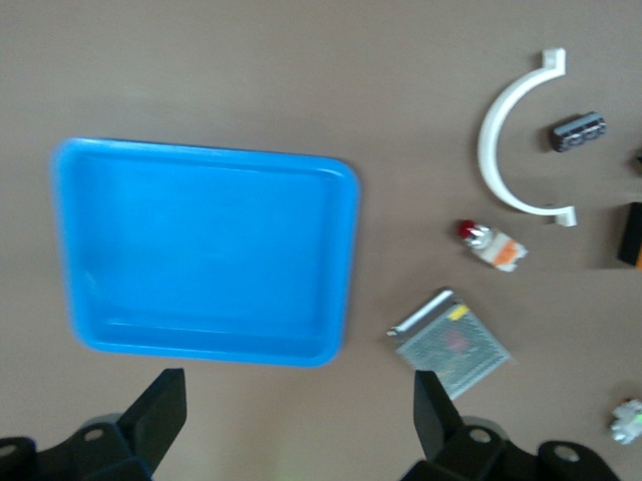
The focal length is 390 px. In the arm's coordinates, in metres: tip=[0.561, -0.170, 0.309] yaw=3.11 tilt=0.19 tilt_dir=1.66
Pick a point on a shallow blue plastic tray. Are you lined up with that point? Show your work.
Shallow blue plastic tray: at (204, 253)
Spot straight below the gripper: (308, 224)
Offset right in the picture ~ -0.130 m
Offset up in the picture ~ -0.034 m
Picture right, in the arm's axes = (cos(yaw), sin(yaw)) = (cos(3.11), sin(3.11)) = (-1.000, 0.032)
Picture up, in the arm's axes = (-sin(yaw), cos(yaw)) = (-0.032, -1.000)
Move = offset right * picture right + offset up * picture up = -0.130 * (-1.000, 0.032) + (-0.034) * (-0.032, -1.000) = (0.131, 0.030) m
New position = tip + move = (0.561, -0.170) + (0.131, 0.030) = (0.692, -0.140) m
Distance to move = sqrt(0.131**2 + 0.030**2) = 0.134 m
Lined up (within 0.02 m)? 0.134 >= 0.02, so no
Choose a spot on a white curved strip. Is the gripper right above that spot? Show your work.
White curved strip: at (554, 59)
Spot straight below the gripper: (308, 224)
Offset right in the picture ~ 0.263 m
Offset up in the picture ~ 0.176 m
Picture right, in the arm's axes = (cos(yaw), sin(yaw)) = (cos(3.11), sin(3.11)) = (-1.000, 0.032)
Picture up, in the arm's axes = (-sin(yaw), cos(yaw)) = (-0.032, -1.000)
Move = offset right * picture right + offset up * picture up = 0.263 * (-1.000, 0.032) + 0.176 * (-0.032, -1.000) = (-0.269, -0.168) m
New position = tip + move = (0.561, -0.170) + (-0.269, -0.168) = (0.292, -0.338) m
Distance to move = sqrt((-0.269)**2 + (-0.168)**2) = 0.317 m
Lined up (within 0.02 m)? 0.317 >= 0.02, so no
